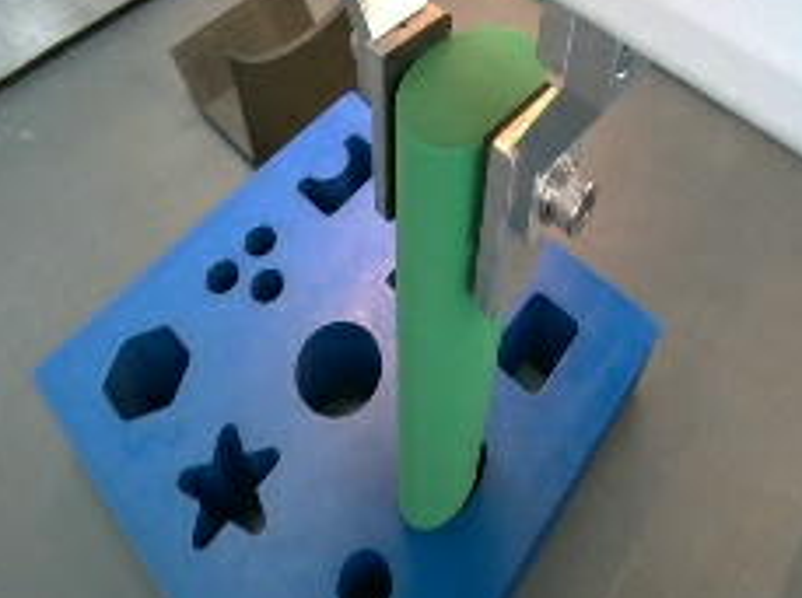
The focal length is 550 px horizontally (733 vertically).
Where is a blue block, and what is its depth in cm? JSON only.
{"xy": [232, 410], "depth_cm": 26.3}
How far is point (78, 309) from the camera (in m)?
0.36
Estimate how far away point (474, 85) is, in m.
0.13
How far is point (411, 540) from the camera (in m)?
0.23
